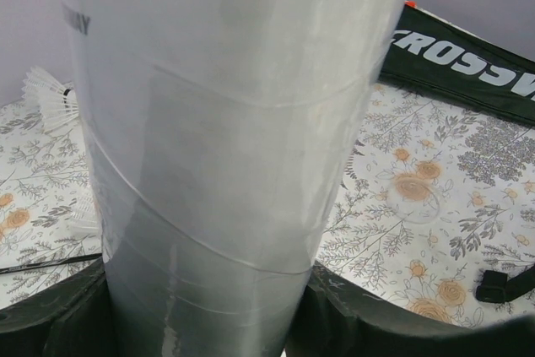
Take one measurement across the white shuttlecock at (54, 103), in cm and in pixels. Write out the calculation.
Actual span ≈ 9.8 cm
Endpoints: (31, 68), (67, 123)
Apparent span = √((67 − 31)² + (123 − 68)²) = 66 px
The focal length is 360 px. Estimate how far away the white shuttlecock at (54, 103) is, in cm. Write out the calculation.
Distance = focal length × actual span ÷ apparent span = 360 × 9.8 ÷ 66 = 53.5 cm
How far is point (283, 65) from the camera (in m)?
0.055
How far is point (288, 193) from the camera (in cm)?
6.9
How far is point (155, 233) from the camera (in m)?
0.074
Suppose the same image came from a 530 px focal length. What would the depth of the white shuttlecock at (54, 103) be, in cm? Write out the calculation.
Distance = focal length × actual span ÷ apparent span = 530 × 9.8 ÷ 66 = 78.7 cm
